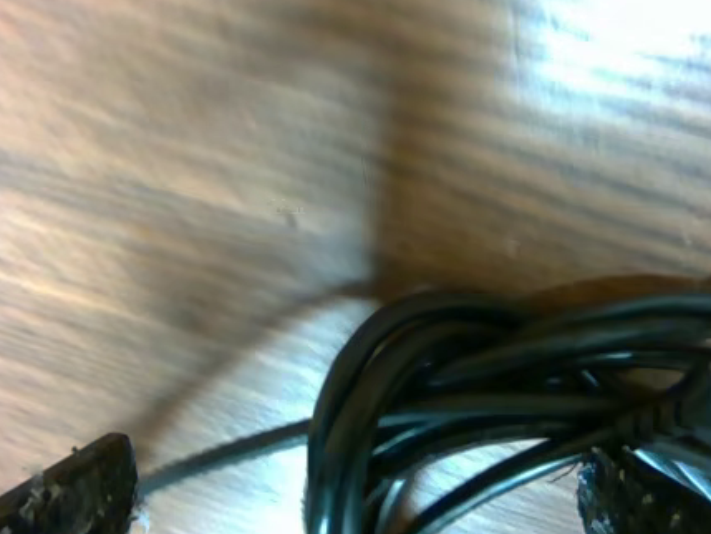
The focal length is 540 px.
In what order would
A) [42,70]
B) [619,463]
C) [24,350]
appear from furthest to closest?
[24,350] → [42,70] → [619,463]

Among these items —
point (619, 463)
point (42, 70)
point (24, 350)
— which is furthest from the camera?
point (24, 350)

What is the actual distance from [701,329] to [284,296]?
7.7cm

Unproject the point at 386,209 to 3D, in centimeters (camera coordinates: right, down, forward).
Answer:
(0.6, -1.1, 10.1)

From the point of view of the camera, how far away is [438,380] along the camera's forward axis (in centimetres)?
9.8

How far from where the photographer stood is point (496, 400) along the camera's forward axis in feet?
0.313

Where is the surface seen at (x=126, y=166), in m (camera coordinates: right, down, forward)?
(-0.045, -0.020, 0.107)

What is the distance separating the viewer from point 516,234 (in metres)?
0.098

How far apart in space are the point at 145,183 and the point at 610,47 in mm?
88

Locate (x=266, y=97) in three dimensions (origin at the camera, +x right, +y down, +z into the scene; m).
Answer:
(-0.016, -0.031, 0.098)

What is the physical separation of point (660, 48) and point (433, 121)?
0.123ft

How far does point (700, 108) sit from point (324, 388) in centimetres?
8.1

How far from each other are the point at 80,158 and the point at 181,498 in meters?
0.083

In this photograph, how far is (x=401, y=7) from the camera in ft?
0.294

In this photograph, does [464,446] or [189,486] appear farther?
[189,486]

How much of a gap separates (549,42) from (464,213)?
3.1 centimetres

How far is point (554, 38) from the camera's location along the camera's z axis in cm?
8.7

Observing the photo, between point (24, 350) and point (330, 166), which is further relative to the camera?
point (24, 350)

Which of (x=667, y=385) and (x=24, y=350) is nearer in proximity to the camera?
(x=667, y=385)

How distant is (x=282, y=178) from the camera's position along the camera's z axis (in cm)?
10.2

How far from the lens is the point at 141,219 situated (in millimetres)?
110

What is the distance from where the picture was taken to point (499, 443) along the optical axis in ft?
0.327

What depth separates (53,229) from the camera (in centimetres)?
11.4
